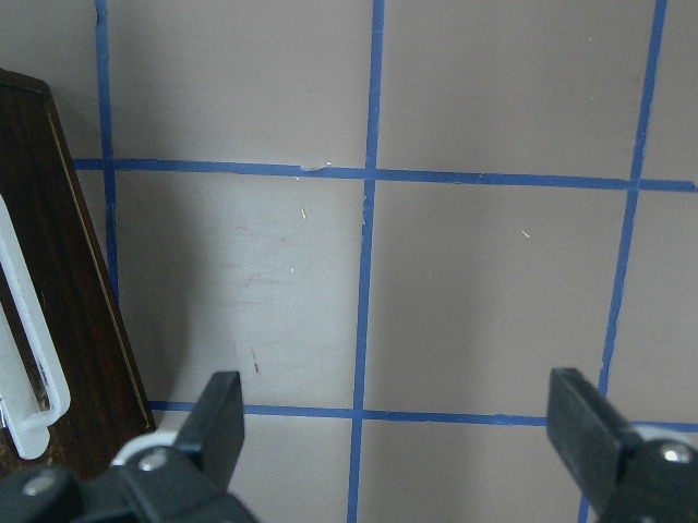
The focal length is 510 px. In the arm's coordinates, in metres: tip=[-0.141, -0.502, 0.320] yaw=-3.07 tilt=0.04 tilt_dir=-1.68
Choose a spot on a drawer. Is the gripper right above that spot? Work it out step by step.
Drawer: pixel (81, 304)
Where the gripper would land: (376, 243)
Offset right in the image ≈ -0.249 m
Offset up in the image ≈ -0.039 m
Image right, in the arm's axes = (cos(yaw), sin(yaw)) = (cos(-3.07), sin(-3.07)) = (-0.997, -0.072)
Image up, in the arm's axes = (-sin(yaw), cos(yaw)) = (0.072, -0.997)
Move = offset right × image right + offset up × image up = -0.249 × (-0.997, -0.072) + (-0.039) × (0.072, -0.997) = (0.245, 0.057) m
Target = tip + move = (-0.141, -0.502) + (0.245, 0.057) = (0.104, -0.445) m
Distance to move = √(0.245² + 0.057²) = 0.252 m
Lined up (within 0.02 m)? 0.252 ≥ 0.02, so no
